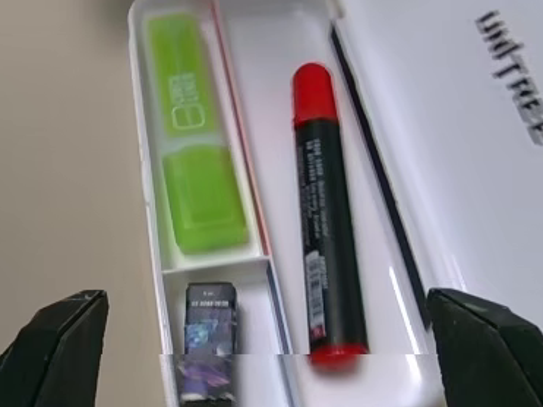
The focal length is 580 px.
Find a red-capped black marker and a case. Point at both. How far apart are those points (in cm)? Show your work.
Red-capped black marker: at (330, 264), depth ≈ 18.7 cm
Case: at (515, 66), depth ≈ 17.8 cm
Difference in the image plane ≈ 8.3 cm
Depth difference = 18.7 - 17.8 = 0.9 cm
Total distance = √(difference in the image plane² + depth difference²) = √(8.3² + 0.9²) = 8.3 cm
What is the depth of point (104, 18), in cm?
26.1
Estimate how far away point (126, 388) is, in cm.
18.6
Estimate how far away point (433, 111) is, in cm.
20.2
